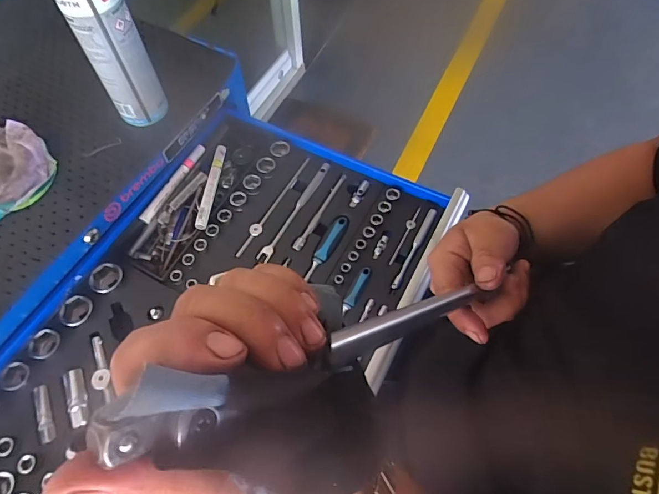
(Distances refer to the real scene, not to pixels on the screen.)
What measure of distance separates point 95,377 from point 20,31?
22.52 inches

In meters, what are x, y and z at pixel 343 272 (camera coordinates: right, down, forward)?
(0.018, 0.032, 0.557)

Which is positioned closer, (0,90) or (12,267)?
(12,267)

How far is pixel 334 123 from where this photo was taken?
1.944 meters

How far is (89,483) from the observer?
12.0 centimetres

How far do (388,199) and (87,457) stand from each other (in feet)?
1.738

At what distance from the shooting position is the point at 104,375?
494mm

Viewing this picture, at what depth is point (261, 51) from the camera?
2091mm

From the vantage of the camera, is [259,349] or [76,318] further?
[76,318]

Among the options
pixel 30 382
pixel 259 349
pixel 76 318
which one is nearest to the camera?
pixel 259 349

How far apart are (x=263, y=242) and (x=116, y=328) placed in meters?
0.213

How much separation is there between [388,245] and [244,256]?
196mm

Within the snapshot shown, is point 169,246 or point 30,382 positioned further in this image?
point 169,246

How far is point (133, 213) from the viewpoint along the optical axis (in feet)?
1.916

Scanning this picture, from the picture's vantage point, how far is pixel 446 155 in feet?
8.590

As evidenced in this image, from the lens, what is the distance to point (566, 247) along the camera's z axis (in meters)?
0.415

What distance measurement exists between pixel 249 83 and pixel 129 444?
7.401 ft

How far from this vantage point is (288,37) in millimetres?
1792

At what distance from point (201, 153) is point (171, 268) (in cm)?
18.4

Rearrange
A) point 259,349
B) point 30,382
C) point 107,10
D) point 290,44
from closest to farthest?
1. point 259,349
2. point 107,10
3. point 30,382
4. point 290,44

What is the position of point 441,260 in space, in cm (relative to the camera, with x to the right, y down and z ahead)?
(9.0, 1.1, 34.7)

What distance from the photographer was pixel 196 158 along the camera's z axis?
63.6 centimetres

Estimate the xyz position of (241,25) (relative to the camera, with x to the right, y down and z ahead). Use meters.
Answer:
(-0.413, -1.043, 2.028)
